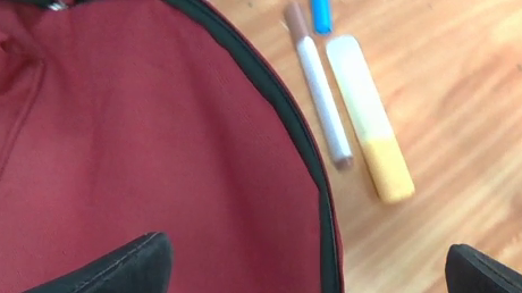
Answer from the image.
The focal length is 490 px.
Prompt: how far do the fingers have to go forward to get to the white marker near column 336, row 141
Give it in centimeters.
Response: 15 cm.

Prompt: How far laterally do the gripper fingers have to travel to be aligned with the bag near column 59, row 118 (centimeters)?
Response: Left: 12 cm.

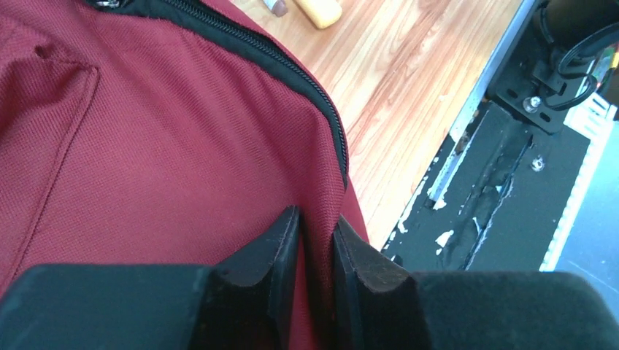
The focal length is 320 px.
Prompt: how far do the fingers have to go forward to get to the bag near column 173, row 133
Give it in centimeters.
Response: 3 cm.

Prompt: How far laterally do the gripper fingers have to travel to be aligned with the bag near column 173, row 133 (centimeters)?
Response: Left: 7 cm.

